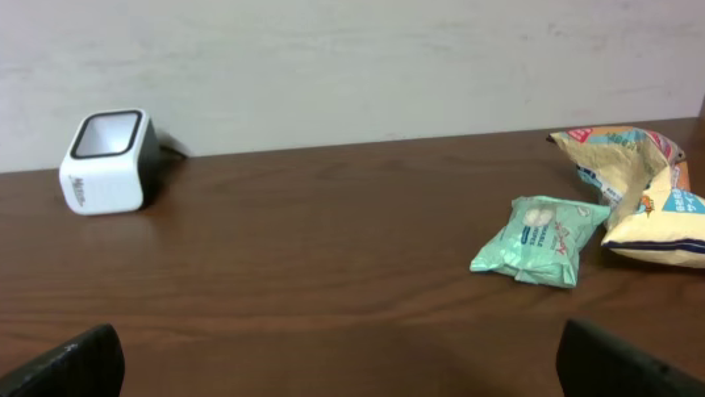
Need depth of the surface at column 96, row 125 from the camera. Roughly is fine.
About 50 cm from the camera.
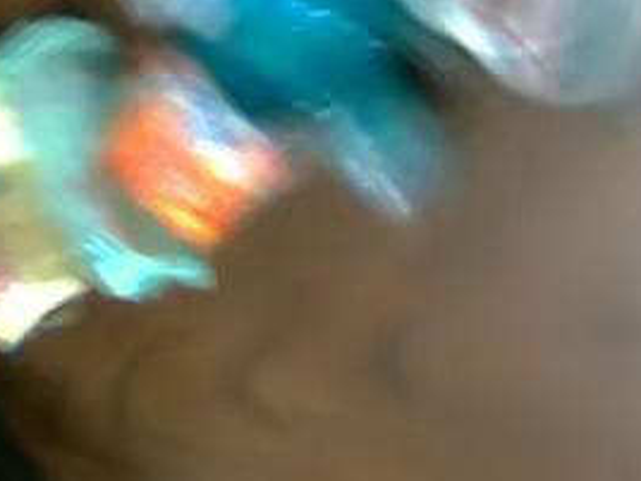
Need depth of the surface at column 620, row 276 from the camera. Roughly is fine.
About 24 cm from the camera.
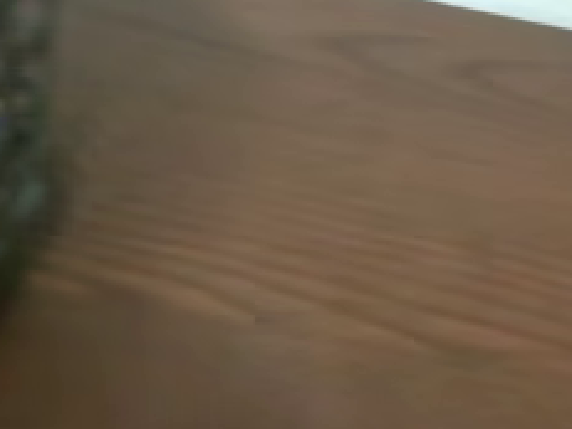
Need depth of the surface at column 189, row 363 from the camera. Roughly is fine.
About 30 cm from the camera.
